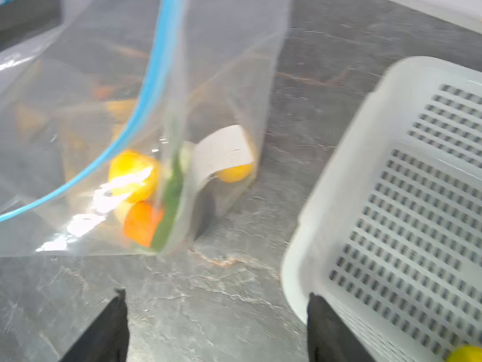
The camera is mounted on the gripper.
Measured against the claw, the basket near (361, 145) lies right.
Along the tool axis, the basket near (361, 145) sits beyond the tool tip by 184 millimetres.
